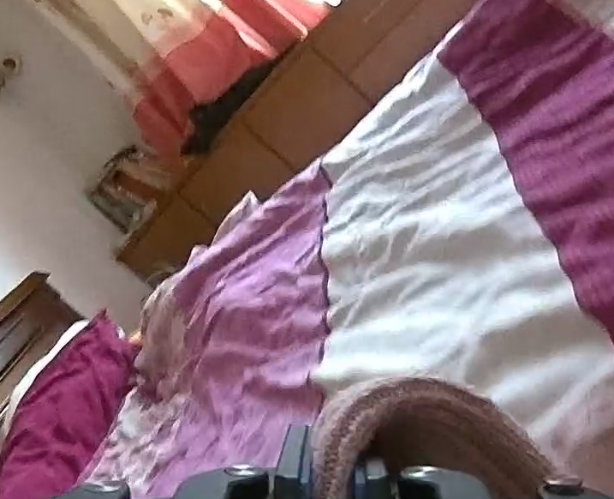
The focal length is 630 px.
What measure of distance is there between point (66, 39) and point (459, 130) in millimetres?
2436

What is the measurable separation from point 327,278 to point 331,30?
63.16 inches

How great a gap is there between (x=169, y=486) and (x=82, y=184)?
2271 mm

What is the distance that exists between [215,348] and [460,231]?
52.6 centimetres

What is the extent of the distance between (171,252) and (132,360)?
47.13 inches

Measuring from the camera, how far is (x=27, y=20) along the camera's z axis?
2.690 m

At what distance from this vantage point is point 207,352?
1.026m

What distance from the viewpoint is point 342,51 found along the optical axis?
88.03 inches

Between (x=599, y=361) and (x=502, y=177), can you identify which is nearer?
(x=599, y=361)

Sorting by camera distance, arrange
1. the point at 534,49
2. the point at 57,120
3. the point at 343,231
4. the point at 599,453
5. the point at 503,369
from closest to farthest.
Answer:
the point at 599,453, the point at 503,369, the point at 534,49, the point at 343,231, the point at 57,120

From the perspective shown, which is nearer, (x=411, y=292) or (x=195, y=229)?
(x=411, y=292)

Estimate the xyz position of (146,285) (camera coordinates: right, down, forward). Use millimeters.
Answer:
(-682, 146, 2671)

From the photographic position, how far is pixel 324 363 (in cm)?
67.4

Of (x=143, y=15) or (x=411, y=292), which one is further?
(x=143, y=15)

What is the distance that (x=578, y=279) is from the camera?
399 millimetres

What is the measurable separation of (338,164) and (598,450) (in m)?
0.855

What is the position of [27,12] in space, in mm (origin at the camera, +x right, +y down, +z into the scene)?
(-1317, -1127, 2678)

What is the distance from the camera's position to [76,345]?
4.777 feet

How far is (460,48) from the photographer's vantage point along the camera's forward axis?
91.6 cm

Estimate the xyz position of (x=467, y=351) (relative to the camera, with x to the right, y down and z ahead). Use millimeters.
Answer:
(117, 74, 456)

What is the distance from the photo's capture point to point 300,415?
65.8cm

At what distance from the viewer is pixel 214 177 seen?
8.118 feet

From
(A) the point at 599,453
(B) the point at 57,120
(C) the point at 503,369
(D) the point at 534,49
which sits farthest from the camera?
(B) the point at 57,120
